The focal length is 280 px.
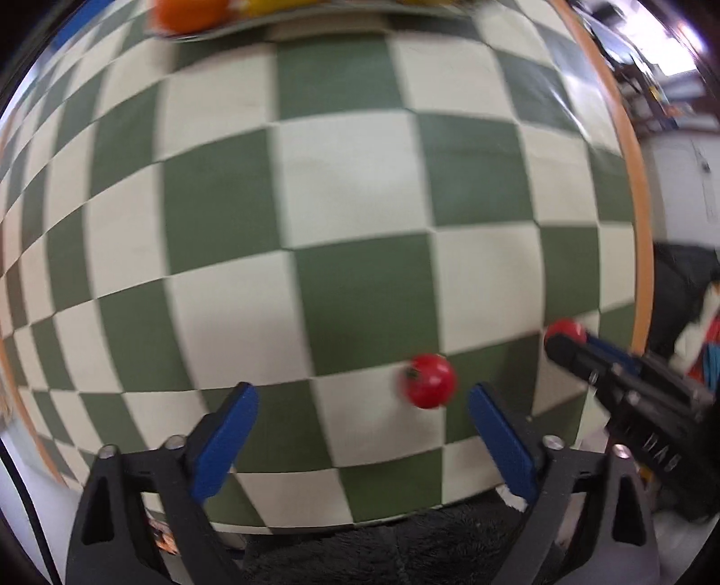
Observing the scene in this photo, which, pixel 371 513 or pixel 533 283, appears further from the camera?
pixel 371 513

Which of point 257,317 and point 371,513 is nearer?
point 257,317

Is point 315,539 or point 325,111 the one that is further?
point 315,539

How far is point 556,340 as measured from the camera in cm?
13.6

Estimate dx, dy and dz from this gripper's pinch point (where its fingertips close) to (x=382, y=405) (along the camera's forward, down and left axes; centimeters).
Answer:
(3.4, 2.7, -1.3)

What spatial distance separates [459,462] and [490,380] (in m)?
0.07

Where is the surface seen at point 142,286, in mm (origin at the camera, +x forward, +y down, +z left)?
(134, -12, 138)

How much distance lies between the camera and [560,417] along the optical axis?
7.47 inches

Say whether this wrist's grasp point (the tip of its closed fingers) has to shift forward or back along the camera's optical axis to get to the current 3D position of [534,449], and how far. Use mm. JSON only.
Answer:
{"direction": "back", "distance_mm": 67}

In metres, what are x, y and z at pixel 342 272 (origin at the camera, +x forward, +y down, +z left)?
(0.146, -0.018, 0.010)

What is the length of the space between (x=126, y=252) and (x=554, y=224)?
0.29 meters

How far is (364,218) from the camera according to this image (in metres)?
0.14

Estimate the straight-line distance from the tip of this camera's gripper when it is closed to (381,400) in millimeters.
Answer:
43

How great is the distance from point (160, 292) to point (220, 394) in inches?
2.93

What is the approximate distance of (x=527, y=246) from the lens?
0.15m

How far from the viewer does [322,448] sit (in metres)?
0.17

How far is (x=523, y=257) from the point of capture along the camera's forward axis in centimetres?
15.6

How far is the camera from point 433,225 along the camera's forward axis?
146 millimetres

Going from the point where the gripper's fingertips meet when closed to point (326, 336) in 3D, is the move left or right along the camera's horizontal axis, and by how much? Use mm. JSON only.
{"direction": "left", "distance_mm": 20}

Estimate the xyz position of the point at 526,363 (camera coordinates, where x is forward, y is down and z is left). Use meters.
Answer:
(0.171, 0.042, -0.119)

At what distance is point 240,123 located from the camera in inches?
4.82

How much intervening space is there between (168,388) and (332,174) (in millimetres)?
171

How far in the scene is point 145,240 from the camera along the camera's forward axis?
12.9 centimetres

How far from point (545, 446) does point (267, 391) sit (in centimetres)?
14.6

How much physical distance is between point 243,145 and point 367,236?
9.0 cm
